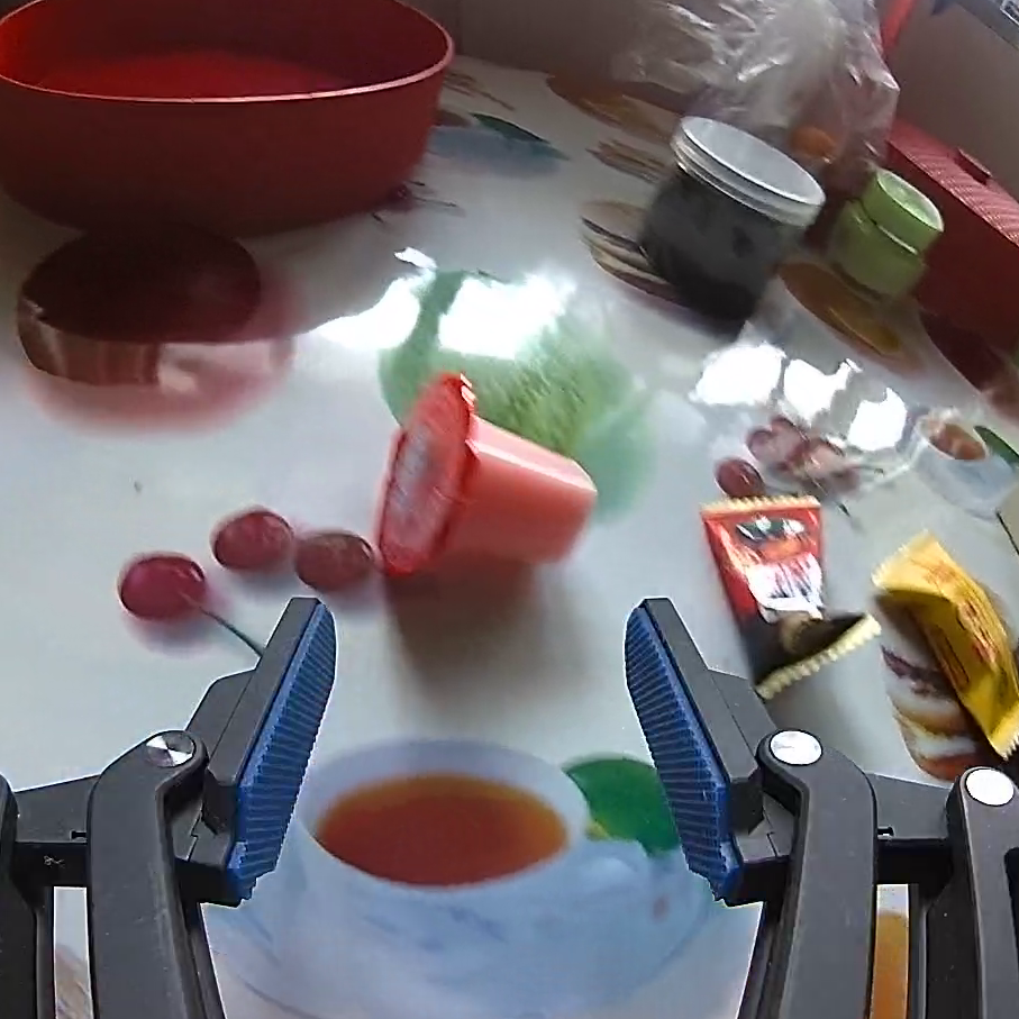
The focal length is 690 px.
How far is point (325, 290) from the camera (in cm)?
22.4
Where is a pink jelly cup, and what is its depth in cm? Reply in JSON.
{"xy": [479, 489], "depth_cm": 14.1}
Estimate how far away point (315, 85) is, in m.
0.333
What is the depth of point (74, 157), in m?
0.192
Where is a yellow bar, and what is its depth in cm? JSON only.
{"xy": [958, 653], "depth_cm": 17.5}
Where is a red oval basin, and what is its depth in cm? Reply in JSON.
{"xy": [211, 112], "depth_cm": 18.9}
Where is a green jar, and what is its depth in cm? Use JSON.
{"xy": [888, 233], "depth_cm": 31.5}
